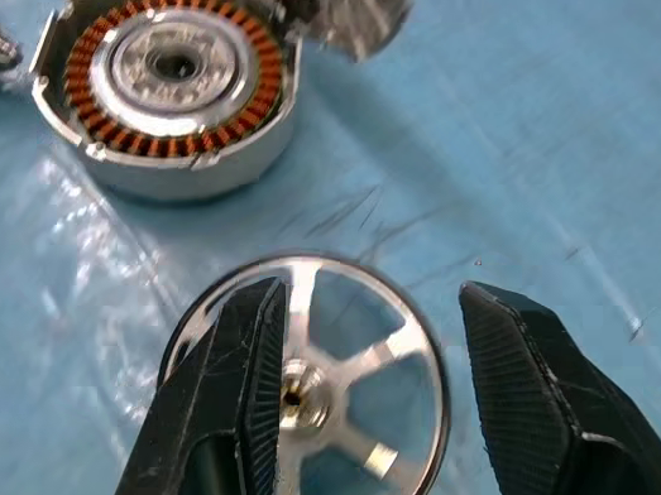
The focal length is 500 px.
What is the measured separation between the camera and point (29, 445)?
0.144 meters

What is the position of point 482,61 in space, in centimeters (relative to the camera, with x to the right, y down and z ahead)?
(7.3, -8.9, 24.1)

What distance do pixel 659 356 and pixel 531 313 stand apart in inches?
5.61

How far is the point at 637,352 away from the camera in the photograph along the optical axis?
0.612 ft

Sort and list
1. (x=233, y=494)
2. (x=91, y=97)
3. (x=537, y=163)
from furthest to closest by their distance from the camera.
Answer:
1. (x=537, y=163)
2. (x=91, y=97)
3. (x=233, y=494)

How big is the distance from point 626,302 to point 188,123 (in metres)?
0.177

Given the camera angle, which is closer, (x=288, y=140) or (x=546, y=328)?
(x=546, y=328)

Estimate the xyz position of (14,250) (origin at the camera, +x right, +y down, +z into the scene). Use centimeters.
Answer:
(-11.2, 0.1, 17.2)

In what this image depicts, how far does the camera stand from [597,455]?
6.2cm

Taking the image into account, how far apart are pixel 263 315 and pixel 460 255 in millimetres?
125

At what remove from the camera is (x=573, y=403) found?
0.216 feet

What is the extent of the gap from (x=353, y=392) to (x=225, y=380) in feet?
0.313

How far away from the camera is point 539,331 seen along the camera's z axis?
77 mm

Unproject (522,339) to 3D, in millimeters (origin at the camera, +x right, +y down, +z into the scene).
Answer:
(29, 14, 76)

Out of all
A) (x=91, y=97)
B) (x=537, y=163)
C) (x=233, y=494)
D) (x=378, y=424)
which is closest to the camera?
(x=233, y=494)

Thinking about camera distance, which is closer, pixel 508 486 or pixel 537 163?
pixel 508 486

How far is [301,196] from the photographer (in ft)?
0.640

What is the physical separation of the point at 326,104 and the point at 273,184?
0.048m

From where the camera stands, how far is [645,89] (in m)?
0.244

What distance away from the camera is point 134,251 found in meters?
0.178

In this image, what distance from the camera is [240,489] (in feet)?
0.210

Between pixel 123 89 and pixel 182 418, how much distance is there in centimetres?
14.6
